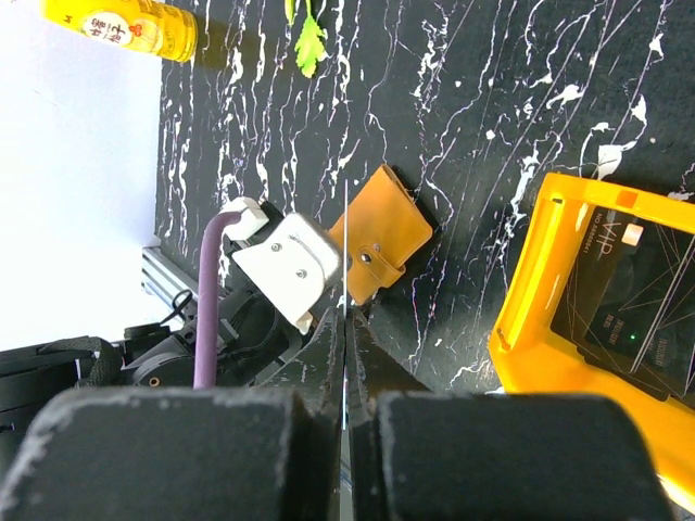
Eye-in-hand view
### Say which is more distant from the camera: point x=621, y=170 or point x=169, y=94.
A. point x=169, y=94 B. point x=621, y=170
A

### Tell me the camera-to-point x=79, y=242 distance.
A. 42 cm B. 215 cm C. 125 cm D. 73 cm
D

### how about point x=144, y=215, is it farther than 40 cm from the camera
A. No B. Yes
B

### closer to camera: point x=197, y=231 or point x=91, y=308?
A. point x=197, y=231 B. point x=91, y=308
A

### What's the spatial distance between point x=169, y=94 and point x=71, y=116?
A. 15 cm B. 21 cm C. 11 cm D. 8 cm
A

